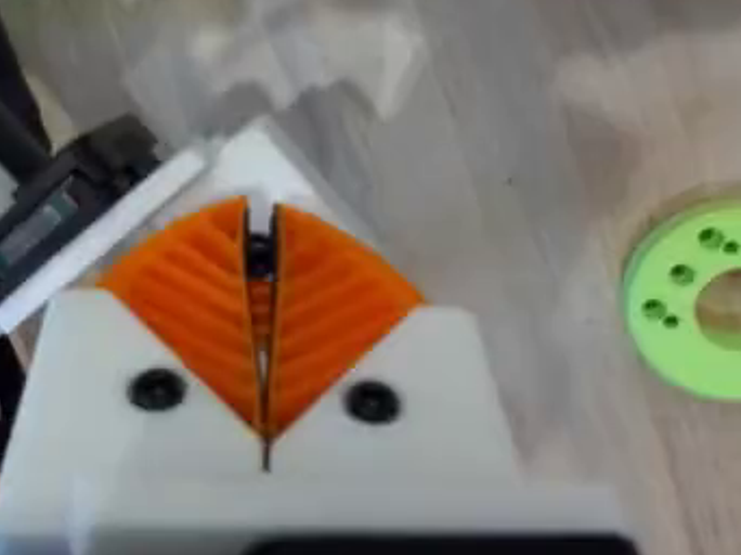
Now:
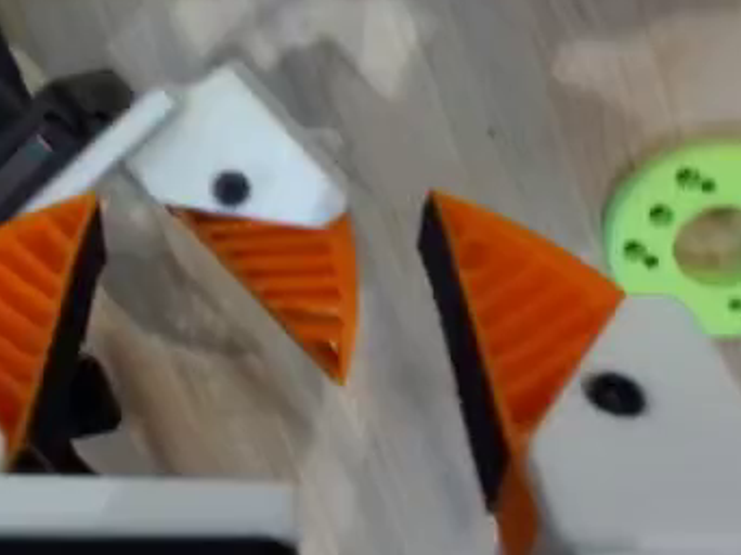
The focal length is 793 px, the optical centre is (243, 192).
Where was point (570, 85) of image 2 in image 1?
[592, 138]
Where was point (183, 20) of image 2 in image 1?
[200, 56]
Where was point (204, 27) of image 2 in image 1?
[221, 62]
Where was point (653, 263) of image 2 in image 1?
[673, 323]
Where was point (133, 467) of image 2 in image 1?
hidden
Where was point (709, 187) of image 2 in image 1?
[732, 248]
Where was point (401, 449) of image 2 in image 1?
hidden
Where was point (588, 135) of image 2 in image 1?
[608, 189]
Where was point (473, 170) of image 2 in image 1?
[489, 219]
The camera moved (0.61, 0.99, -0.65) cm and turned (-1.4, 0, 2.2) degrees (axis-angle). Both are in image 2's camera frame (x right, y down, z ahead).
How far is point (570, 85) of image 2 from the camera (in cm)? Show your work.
Match in image 1: (592, 138)
Lens distortion: small
Without the rotation = (592, 138) rotated by (1.4, 0, -2.2) degrees = (590, 105)
Disparity in x = 590 - 570 = 20 px
Pixels from centre = 590 - 243 = 347 px
Depth = (focal length * move right - pixels from centre * move ahead) / disparity = (793 * 0.61 - 347 * (-0.65)) / 20 = (483.73 - (-225.55)) / 20 = 709.28 / 20 = 35.5 cm
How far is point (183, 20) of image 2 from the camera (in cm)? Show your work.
Match in image 1: (200, 56)
Lens distortion: small
Without the rotation = (200, 56) rotated by (1.4, 0, -2.2) degrees = (194, 38)
Disparity in y = 38 - 20 = 18 px
Pixels from centre = 38 - 192 = -154 px
Depth = (focal length * move down - pixels from centre * move ahead) / disparity = (793 * 0.99 - (-154) * (-0.65)) / 18 = (785.07 - 100.1) / 18 = 684.97 / 18 = 38.1 cm
